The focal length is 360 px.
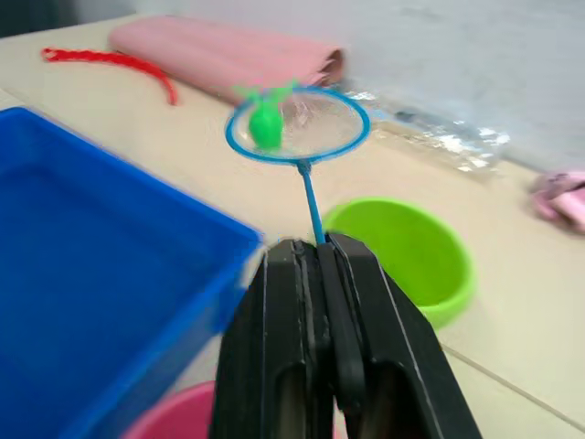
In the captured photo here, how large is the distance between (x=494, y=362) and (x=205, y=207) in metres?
0.269

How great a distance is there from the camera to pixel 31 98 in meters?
0.509

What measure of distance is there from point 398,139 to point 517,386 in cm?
38.0

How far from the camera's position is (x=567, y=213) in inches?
17.47

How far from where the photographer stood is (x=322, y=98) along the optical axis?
20.4 cm

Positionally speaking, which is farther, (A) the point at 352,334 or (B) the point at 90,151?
(B) the point at 90,151

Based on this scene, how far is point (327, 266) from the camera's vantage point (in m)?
0.074

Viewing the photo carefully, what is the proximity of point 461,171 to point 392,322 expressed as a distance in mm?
522

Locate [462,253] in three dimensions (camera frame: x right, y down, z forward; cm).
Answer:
(12.1, 2.6, 25.5)

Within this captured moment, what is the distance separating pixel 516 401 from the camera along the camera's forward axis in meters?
0.274

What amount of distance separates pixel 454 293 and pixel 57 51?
0.727 metres

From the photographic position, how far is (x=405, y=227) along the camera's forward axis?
0.285 m

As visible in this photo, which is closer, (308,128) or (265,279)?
(265,279)

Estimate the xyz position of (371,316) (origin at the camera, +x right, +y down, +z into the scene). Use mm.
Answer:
(14, 17, 62)

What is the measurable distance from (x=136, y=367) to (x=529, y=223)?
0.477 m

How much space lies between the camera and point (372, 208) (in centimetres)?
27.7

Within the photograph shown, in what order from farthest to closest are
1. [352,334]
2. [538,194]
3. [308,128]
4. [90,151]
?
[538,194], [90,151], [308,128], [352,334]

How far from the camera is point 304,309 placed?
6.5 centimetres

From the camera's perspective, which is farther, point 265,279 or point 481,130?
point 481,130

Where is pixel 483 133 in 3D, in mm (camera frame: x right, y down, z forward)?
(314, -138, 587)

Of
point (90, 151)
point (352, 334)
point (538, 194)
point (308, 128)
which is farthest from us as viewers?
point (538, 194)

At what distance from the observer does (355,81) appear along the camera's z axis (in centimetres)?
65.6

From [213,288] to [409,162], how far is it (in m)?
0.386
